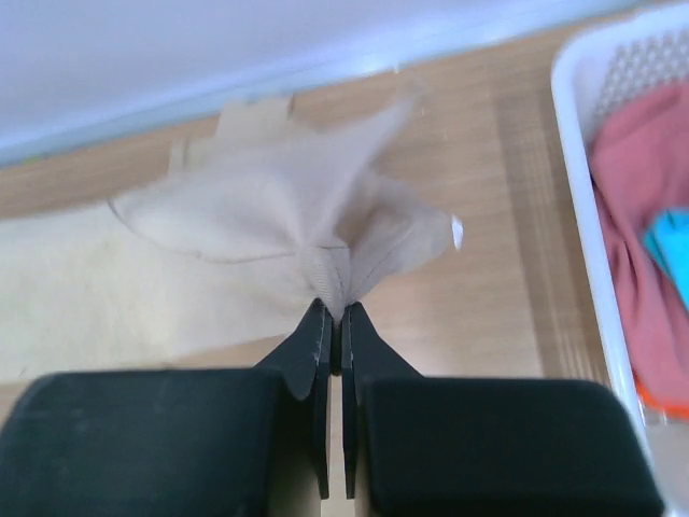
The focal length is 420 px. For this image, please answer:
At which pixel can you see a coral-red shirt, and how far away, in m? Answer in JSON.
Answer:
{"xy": [635, 162], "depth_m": 0.320}

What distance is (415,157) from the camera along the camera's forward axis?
427mm

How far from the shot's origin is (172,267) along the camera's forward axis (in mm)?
444

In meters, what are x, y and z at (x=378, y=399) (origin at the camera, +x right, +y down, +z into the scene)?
(0.003, 0.012, 0.035)

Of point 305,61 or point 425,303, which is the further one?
point 305,61

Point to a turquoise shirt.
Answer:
(673, 247)

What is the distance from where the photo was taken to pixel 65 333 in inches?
18.97

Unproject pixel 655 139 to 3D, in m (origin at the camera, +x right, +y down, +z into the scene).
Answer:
(0.237, -0.091, 0.320)

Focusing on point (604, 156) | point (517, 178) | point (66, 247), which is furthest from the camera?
point (66, 247)

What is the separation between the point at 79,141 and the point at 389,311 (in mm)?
457

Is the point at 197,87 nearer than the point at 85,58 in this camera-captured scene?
No

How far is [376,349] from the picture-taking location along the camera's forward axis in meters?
0.10

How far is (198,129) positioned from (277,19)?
0.16 meters

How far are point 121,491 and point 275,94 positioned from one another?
0.50 m

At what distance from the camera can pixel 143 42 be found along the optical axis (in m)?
0.41

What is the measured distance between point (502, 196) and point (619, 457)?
1.310ft

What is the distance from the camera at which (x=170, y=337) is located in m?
0.45

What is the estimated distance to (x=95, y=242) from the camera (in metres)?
0.47

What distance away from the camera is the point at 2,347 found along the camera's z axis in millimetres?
501
